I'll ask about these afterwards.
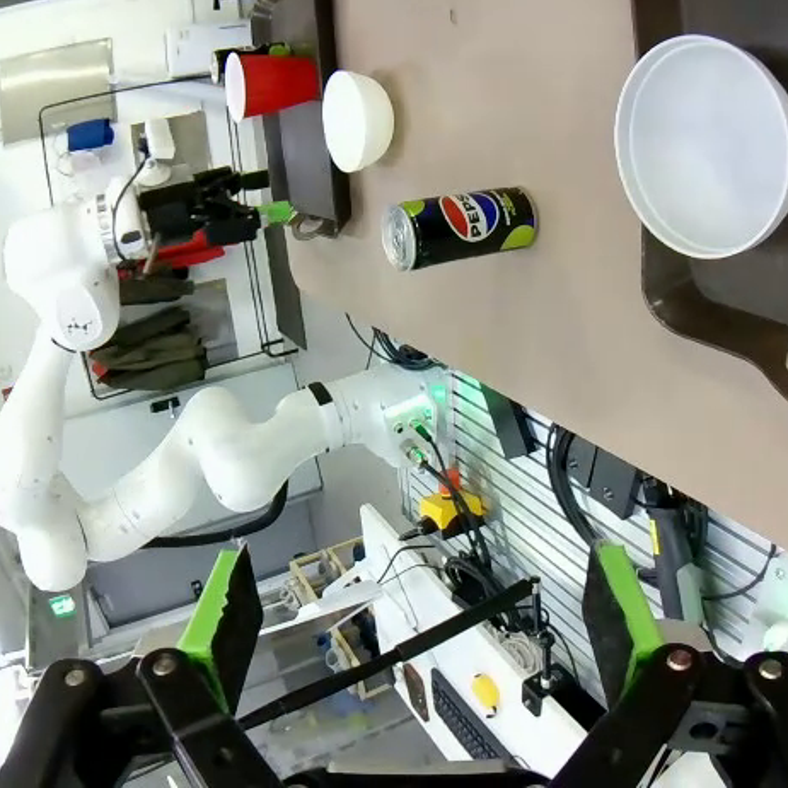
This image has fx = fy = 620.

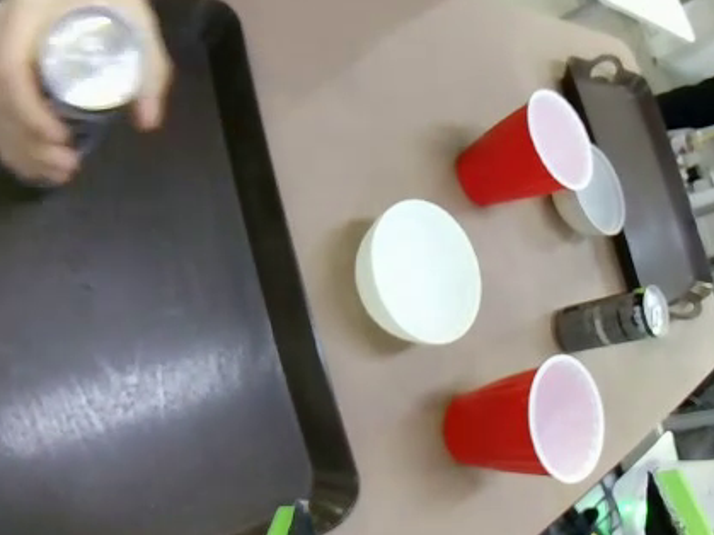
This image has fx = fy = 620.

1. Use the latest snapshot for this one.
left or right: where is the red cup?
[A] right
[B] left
[A] right
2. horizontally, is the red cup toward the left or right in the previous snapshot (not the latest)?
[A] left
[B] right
[A] left
